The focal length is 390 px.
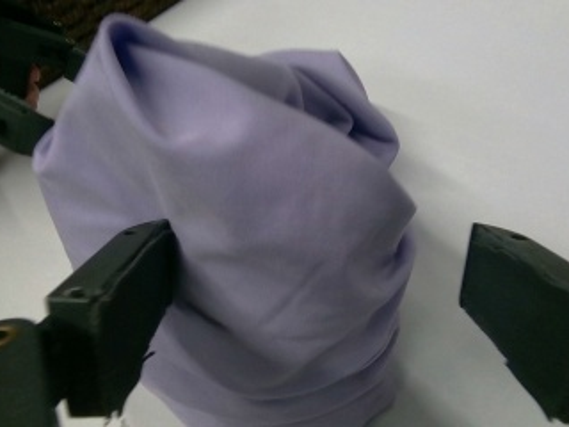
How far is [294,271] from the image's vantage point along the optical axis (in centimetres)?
8.1

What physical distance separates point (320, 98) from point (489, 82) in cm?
11.0

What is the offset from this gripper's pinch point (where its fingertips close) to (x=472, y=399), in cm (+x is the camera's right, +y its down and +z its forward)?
(5.6, 5.6, 1.8)

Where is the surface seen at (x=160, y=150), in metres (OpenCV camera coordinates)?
(-0.025, -0.013, 0.079)

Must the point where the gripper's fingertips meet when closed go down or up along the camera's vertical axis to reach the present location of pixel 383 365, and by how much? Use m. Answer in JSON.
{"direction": "down", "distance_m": 0.036}

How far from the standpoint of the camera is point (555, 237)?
15.6cm

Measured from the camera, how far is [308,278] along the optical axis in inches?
3.21

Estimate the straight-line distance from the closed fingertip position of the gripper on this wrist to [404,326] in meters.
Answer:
0.066

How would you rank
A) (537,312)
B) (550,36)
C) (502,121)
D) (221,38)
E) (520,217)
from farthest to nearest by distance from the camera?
(221,38) > (550,36) > (502,121) > (520,217) > (537,312)

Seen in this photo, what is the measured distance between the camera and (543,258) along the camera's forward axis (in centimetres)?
7.8

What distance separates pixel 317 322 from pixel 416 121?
6.32 inches

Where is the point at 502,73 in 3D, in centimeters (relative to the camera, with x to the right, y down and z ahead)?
(12.2, -7.9, 21.8)

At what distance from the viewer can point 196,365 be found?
9.3cm

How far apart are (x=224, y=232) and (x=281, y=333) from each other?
26 mm

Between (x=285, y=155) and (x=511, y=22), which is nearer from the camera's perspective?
(x=285, y=155)

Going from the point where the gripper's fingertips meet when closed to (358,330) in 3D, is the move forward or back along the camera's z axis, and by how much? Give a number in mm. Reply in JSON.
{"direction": "back", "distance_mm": 18}

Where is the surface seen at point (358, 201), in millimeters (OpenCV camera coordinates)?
(15, -2, 81)

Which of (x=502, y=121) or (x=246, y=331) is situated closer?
(x=246, y=331)

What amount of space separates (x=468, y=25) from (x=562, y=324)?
0.241m

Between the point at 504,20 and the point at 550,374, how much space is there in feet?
0.813

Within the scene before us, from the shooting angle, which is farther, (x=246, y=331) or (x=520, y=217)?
(x=520, y=217)

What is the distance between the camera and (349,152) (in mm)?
81

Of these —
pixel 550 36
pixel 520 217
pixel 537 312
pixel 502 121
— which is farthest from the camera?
pixel 550 36

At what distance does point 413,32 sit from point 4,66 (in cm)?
26.7

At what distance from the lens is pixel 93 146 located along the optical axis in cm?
9.7

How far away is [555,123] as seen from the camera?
0.619ft

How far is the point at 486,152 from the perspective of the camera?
0.619 ft
